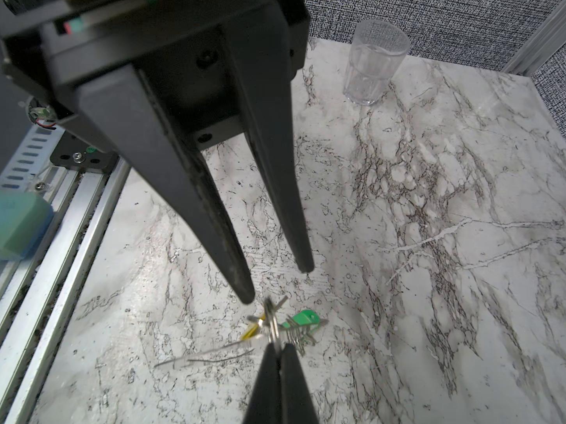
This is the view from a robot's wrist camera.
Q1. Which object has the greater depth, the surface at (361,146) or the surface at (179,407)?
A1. The surface at (361,146).

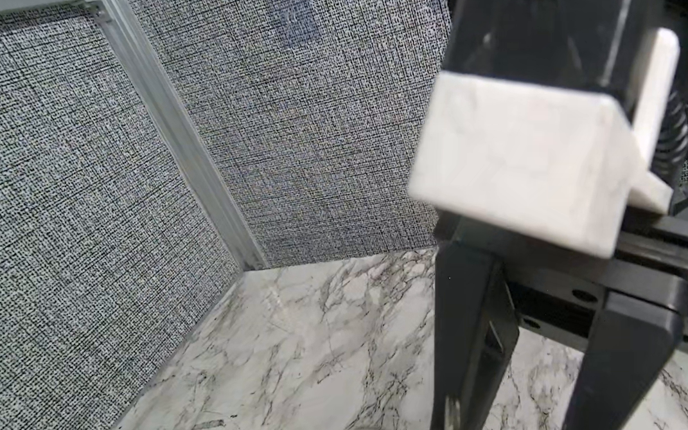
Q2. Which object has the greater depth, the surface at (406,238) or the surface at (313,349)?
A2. The surface at (406,238).

